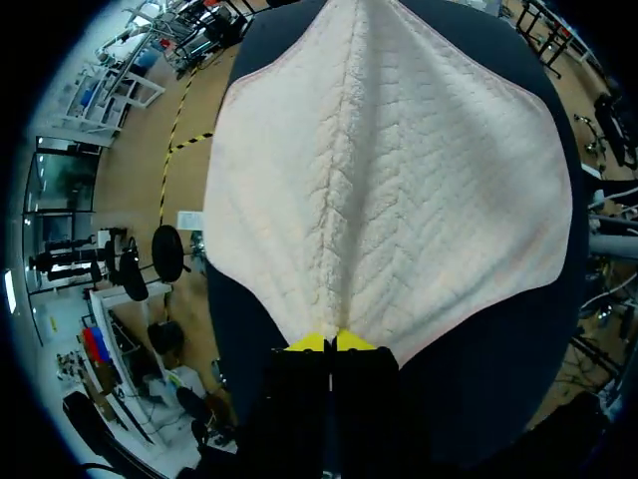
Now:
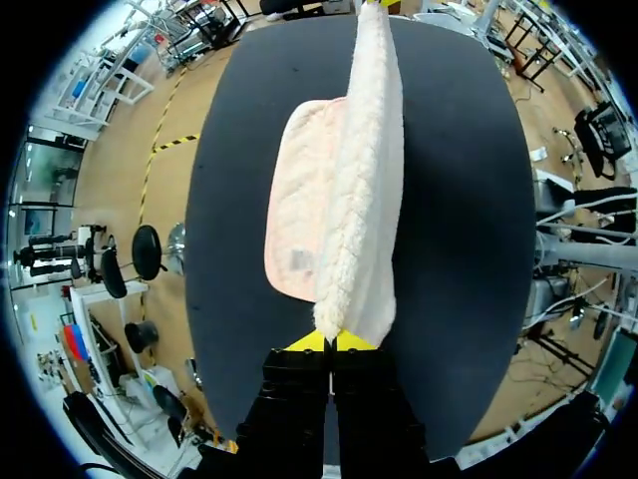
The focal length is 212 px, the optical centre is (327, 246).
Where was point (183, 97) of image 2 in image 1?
[196, 96]
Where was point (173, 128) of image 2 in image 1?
[189, 126]
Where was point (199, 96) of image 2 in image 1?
[213, 93]
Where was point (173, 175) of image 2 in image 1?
[192, 173]
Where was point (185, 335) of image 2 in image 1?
[211, 336]
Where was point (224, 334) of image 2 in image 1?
[256, 346]
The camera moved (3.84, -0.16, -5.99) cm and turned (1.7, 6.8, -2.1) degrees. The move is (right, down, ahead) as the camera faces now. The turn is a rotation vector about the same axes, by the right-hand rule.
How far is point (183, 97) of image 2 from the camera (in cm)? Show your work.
In image 1: (196, 96)
Lens distortion: too large to triangulate
Depth by eye ≈ 110.9 cm
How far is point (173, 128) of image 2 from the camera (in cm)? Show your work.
In image 1: (189, 126)
Lens distortion: too large to triangulate
Depth by eye ≈ 112.4 cm
